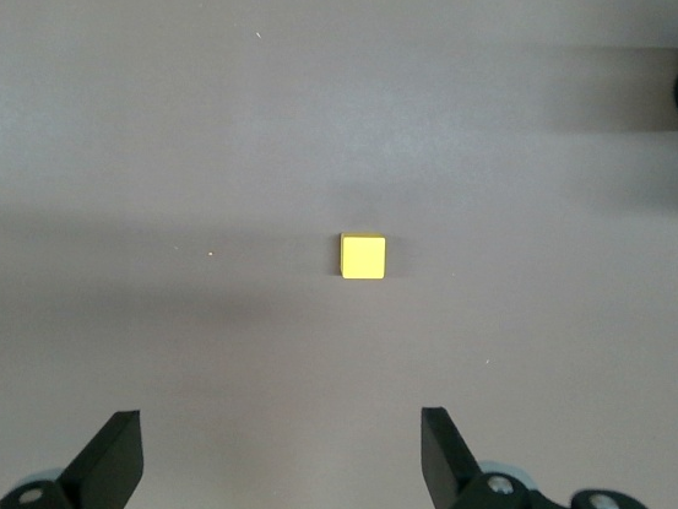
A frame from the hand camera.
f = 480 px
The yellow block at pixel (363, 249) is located 16 inches from the end effector's fingertips.
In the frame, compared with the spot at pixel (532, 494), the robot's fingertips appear higher.
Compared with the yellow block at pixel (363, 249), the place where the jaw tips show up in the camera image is lower.
